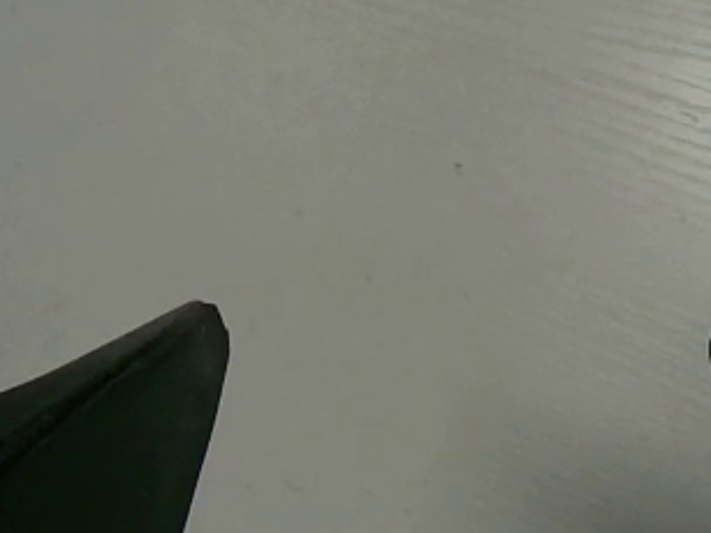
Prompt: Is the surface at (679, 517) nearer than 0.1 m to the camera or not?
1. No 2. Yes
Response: 1

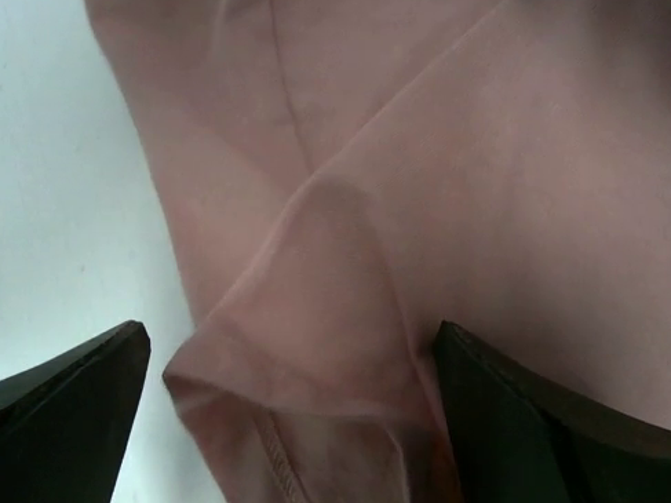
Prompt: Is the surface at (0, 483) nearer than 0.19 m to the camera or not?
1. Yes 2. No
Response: 1

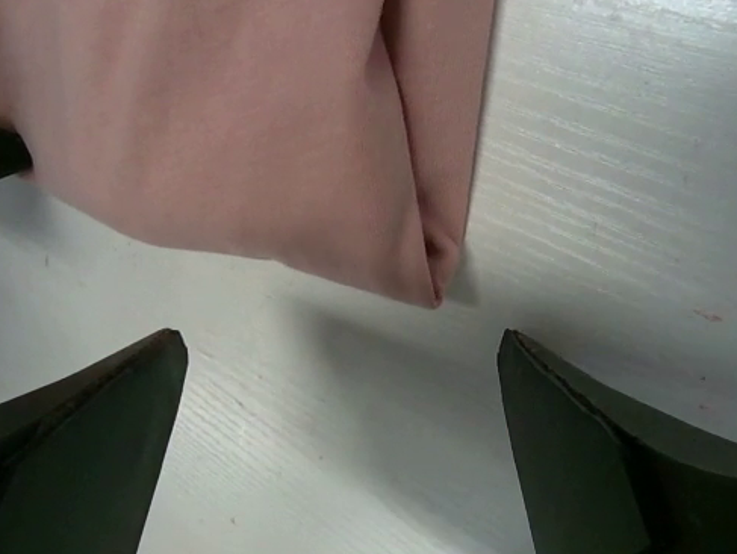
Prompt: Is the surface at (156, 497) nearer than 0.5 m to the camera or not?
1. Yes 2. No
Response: 1

